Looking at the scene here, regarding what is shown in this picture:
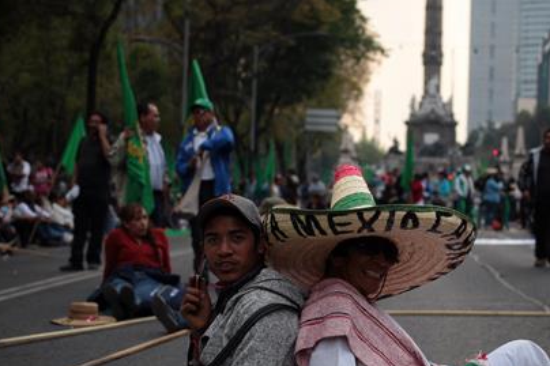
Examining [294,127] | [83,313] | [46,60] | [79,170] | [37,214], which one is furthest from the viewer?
[294,127]

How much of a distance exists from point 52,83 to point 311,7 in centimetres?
1201

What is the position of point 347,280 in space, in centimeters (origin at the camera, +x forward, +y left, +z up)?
(464, -29, -39)

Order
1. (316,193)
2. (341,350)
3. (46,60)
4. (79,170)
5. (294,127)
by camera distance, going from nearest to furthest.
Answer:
(341,350) → (79,170) → (316,193) → (46,60) → (294,127)

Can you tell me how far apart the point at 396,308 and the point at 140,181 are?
3.99 meters

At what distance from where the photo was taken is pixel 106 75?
5511 centimetres

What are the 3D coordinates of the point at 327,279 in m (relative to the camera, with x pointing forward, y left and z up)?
(4.60, -0.21, -0.38)

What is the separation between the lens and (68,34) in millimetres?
46500

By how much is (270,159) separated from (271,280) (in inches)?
1546

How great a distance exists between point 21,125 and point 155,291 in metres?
50.3

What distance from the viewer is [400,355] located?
15.3 ft

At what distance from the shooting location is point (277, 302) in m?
4.47

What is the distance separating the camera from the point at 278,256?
184 inches

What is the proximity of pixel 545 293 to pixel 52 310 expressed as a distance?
5.43 meters

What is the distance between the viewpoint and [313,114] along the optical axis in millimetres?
63440

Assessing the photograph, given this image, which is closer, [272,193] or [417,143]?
[272,193]

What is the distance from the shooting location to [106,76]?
55.3 meters

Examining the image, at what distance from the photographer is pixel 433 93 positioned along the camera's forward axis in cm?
7919

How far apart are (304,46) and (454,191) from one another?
19758 millimetres

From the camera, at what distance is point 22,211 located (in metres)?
23.0

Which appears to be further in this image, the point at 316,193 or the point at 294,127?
the point at 294,127

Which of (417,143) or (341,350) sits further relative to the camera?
(417,143)

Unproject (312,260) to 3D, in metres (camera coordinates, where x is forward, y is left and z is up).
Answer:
(4.70, -0.15, -0.31)
